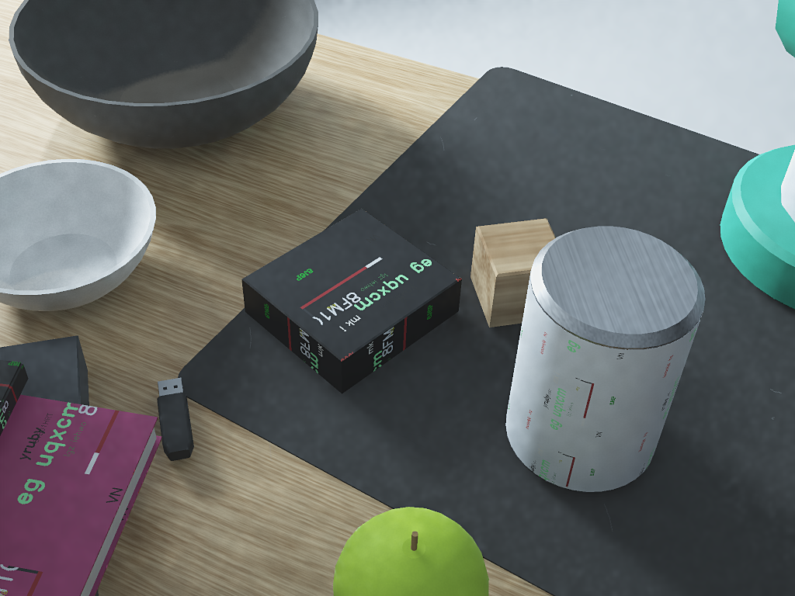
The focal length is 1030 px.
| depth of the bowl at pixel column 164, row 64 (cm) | 73.2 |
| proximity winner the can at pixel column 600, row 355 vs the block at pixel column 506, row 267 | can |
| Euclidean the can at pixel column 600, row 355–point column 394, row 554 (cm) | 11.5 |
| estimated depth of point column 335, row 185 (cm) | 64.9 |
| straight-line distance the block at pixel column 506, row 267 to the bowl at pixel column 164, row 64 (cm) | 33.1 |
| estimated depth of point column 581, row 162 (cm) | 67.2 |
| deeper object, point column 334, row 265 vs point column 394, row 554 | point column 334, row 265 |
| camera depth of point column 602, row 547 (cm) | 46.9 |
